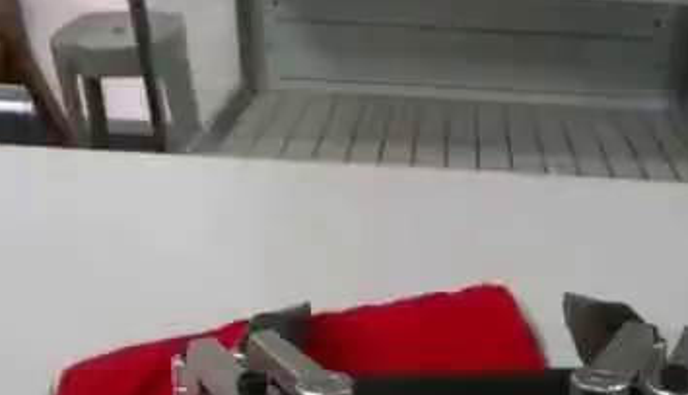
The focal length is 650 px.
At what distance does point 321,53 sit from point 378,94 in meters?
0.147

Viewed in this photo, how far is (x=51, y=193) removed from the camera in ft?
1.032

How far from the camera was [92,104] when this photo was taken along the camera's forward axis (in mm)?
1499

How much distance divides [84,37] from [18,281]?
126.3 centimetres

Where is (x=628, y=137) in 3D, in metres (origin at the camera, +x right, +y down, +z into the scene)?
(0.580, -0.122, 1.245)

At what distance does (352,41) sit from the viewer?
1.350 m

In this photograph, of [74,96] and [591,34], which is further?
[74,96]

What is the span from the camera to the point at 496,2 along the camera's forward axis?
1238 millimetres

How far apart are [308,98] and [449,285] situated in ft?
4.002

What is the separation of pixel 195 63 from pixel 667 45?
904 millimetres

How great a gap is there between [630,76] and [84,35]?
3.751ft

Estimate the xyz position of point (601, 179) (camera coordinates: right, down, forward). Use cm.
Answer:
(12.9, -0.9, 30.9)

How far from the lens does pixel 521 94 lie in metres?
1.325

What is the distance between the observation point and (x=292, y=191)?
30.9cm

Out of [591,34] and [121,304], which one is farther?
[591,34]

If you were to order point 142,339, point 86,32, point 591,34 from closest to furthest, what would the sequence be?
point 142,339, point 591,34, point 86,32

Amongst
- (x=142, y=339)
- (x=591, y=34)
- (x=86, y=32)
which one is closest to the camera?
(x=142, y=339)

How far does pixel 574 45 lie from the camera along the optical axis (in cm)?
125.1

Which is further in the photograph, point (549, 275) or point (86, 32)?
point (86, 32)

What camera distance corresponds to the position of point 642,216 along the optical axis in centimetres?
28.1

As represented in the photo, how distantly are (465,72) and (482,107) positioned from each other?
0.082 meters

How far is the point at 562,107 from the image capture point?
132.1cm

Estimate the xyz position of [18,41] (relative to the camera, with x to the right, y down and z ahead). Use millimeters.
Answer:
(-664, -322, 1409)
